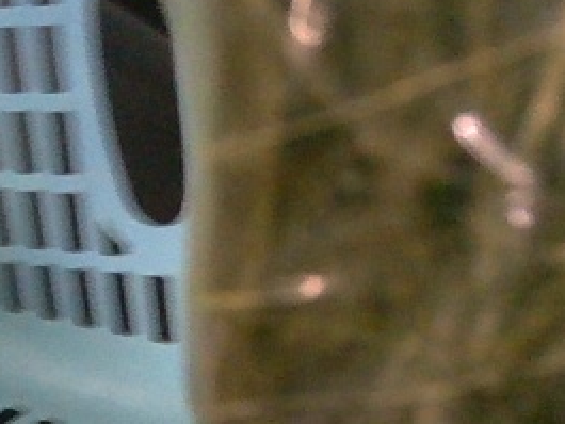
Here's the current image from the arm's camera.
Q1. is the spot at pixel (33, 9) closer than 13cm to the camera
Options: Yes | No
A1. No

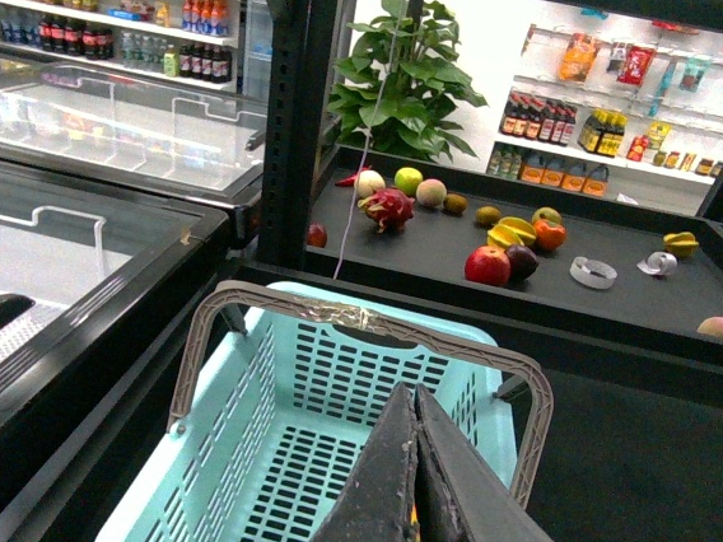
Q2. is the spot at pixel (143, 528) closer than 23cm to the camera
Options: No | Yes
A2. No

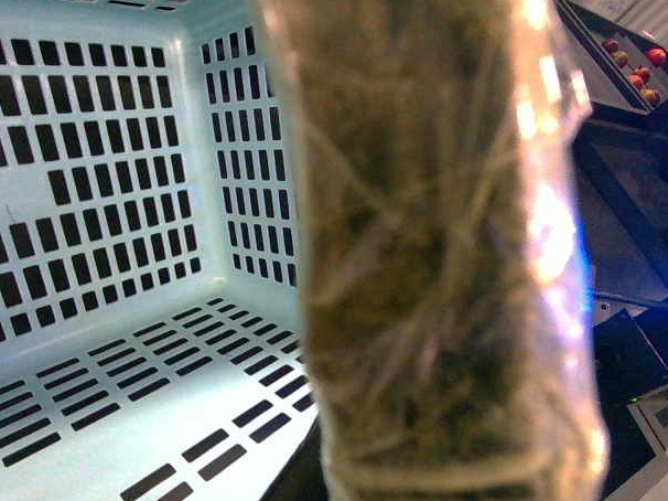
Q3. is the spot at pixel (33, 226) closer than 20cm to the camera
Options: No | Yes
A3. No

